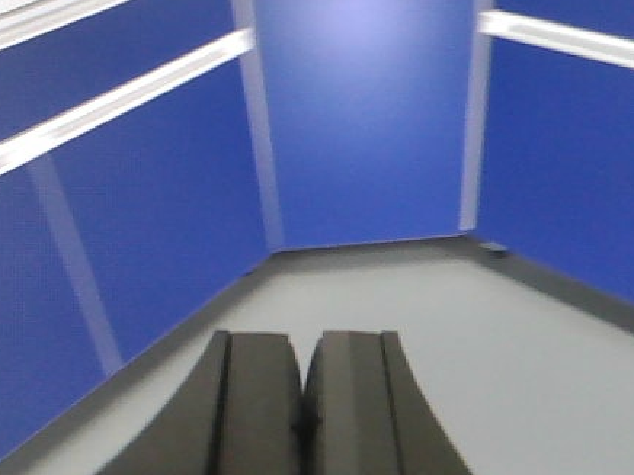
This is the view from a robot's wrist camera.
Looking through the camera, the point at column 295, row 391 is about 10.7 centimetres away.
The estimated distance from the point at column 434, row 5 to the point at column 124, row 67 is 44.6 centimetres.
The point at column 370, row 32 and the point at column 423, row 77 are 12.6 centimetres apart.
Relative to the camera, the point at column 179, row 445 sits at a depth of 9.0 centimetres.
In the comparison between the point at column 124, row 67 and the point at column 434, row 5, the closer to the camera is the point at column 124, row 67.
